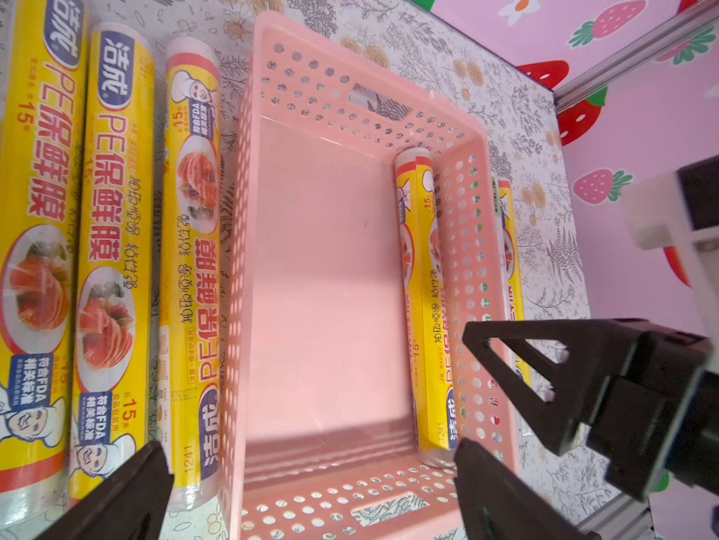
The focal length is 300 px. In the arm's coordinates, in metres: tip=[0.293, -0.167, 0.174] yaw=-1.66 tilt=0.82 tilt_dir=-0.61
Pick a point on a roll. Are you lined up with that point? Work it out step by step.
Roll: pixel (188, 400)
Going straight down, the gripper lands at: (249, 409)
Gap right in the picture ≈ -0.026 m
Gap up in the picture ≈ 0.001 m
Picture right, in the arm's axes = (cos(yaw), sin(yaw)) = (cos(-1.66), sin(-1.66)) = (-0.089, -0.996)
Picture up, in the arm's axes = (-sin(yaw), cos(yaw)) = (0.996, -0.089)
Move = gap right × picture right + gap up × picture up = -0.026 × (-0.089, -0.996) + 0.001 × (0.996, -0.089) = (0.003, 0.026) m
Goal = tip + move = (0.293, -0.167) + (0.003, 0.026) = (0.296, -0.141) m
Length of the move = √(0.003² + 0.026²) = 0.026 m
Lined up (within 0.02 m)? 0.026 ≥ 0.02, so no
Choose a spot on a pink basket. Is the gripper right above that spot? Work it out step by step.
Pink basket: pixel (322, 469)
Going straight down, the gripper lands at: (249, 409)
Gap right in the picture ≈ 0.089 m
Gap up in the picture ≈ -0.065 m
Picture right, in the arm's axes = (cos(yaw), sin(yaw)) = (cos(-1.66), sin(-1.66)) = (-0.089, -0.996)
Picture up, in the arm's axes = (-sin(yaw), cos(yaw)) = (0.996, -0.089)
Move = gap right × picture right + gap up × picture up = 0.089 × (-0.089, -0.996) + (-0.065) × (0.996, -0.089) = (-0.073, -0.083) m
Goal = tip + move = (0.293, -0.167) + (-0.073, -0.083) = (0.220, -0.250) m
Length of the move = √((-0.073)² + (-0.083)²) = 0.111 m
Lined up (within 0.02 m)? 0.111 ≥ 0.02, so no
